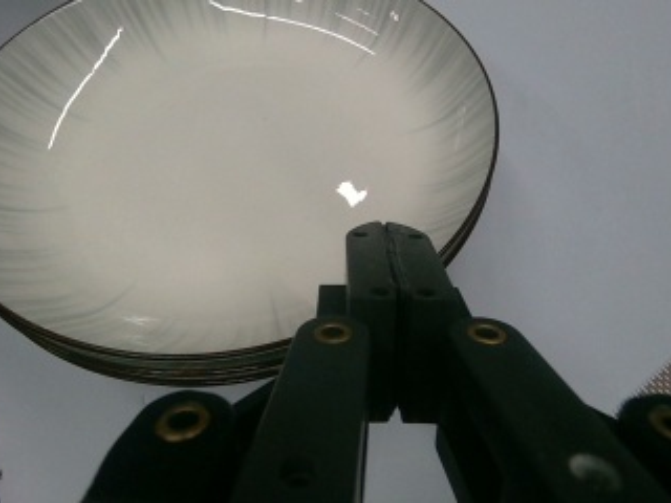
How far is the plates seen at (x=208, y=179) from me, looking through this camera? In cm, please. about 18.3 centimetres
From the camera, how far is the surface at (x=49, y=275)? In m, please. about 0.143 metres
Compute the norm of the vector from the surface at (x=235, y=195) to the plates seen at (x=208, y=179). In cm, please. about 1.4 centimetres
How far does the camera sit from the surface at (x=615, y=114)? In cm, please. about 21.5 centimetres
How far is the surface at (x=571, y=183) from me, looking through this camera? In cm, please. about 19.3 centimetres
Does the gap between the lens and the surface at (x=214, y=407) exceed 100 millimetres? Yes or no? no
